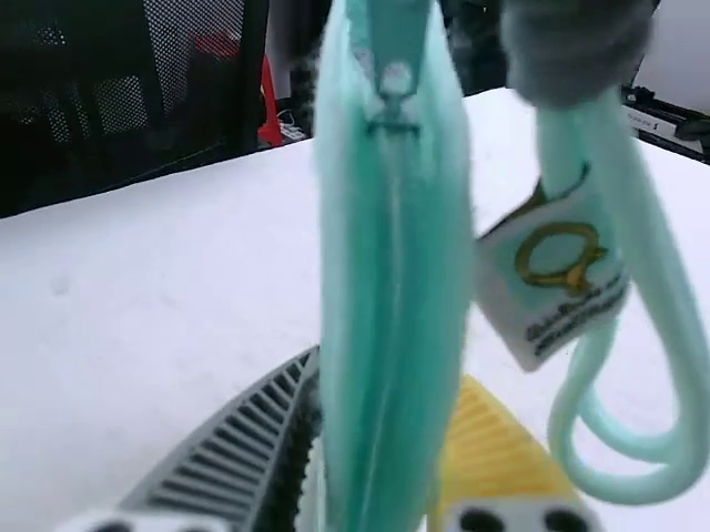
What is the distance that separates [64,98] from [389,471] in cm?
58.7

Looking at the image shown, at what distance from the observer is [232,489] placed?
84 millimetres

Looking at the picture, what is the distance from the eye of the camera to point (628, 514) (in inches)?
9.58

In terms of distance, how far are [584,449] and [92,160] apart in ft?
1.873

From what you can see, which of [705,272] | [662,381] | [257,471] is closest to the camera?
[257,471]

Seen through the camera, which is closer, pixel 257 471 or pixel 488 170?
pixel 257 471

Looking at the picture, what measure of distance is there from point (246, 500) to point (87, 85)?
1.918 ft

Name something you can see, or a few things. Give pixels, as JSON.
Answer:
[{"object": "teal pouch", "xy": [388, 276]}, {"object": "small tag", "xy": [549, 276]}]

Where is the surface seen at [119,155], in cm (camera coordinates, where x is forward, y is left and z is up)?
(60.2, 28.2, 13.2)

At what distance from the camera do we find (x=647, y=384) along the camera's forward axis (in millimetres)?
306

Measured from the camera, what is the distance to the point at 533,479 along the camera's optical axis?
3.52 inches

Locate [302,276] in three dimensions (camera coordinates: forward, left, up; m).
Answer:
(0.376, 0.040, -0.008)

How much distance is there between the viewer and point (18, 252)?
15.18 inches

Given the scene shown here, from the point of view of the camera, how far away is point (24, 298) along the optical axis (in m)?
0.349

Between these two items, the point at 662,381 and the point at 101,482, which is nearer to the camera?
the point at 101,482

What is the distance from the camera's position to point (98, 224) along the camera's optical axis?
41.6cm

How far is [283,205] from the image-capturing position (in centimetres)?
45.0

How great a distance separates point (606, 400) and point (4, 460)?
1.088 ft
